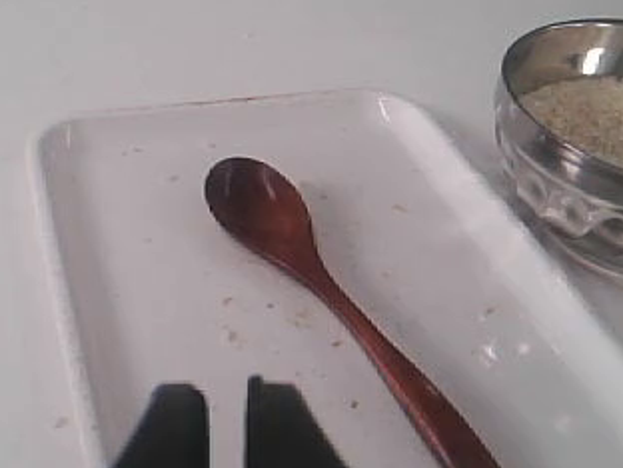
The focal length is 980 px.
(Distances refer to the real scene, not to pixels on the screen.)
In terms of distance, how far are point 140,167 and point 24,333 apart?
0.388 feet

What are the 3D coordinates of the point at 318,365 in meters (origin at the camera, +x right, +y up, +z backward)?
(0.003, -0.055, -0.418)

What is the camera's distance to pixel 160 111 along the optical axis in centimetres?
52.1

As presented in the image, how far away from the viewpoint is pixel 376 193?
50.6 centimetres

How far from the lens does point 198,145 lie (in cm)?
51.4

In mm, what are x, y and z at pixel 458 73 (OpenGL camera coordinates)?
(89, 98, -607)

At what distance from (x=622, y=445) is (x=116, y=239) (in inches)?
9.16

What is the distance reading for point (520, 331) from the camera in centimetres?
44.9

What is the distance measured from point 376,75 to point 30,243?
24.5cm

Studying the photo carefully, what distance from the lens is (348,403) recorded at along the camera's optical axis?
397 millimetres

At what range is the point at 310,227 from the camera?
459 millimetres

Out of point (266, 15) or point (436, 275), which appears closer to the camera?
point (436, 275)

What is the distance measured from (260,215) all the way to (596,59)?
0.202m

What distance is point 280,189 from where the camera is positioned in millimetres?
466

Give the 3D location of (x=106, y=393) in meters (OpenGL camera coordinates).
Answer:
(-0.081, -0.063, -0.386)

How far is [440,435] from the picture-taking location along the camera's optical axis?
0.389m

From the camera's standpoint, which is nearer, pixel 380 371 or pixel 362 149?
pixel 380 371

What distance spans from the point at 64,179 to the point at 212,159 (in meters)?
0.078

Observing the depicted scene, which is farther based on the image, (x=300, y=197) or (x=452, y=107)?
(x=452, y=107)

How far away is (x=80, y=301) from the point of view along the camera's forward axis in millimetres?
425

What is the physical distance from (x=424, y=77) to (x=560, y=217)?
0.163m
